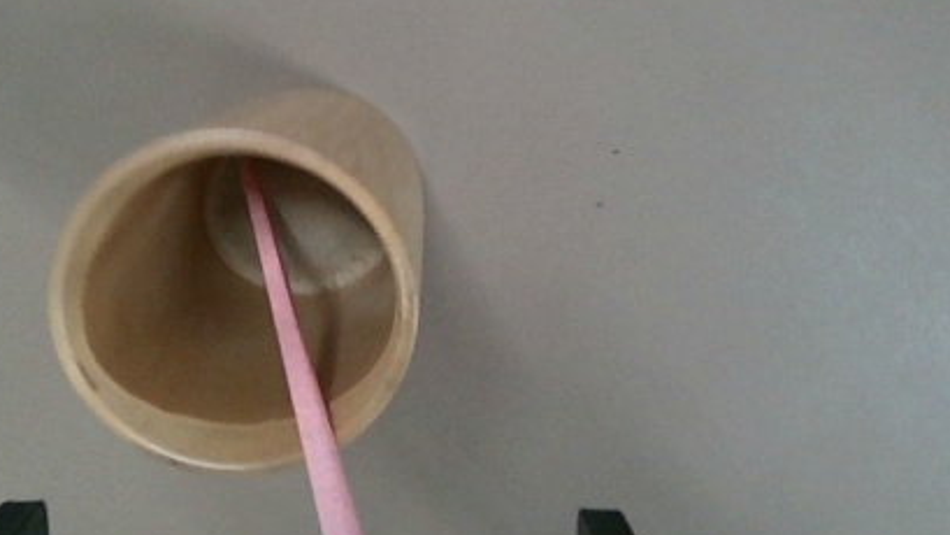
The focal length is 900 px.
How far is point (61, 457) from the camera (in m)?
0.349
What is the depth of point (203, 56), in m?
0.313
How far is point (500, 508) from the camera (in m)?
0.342
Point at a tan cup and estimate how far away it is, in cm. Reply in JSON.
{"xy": [159, 310], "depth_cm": 25.3}
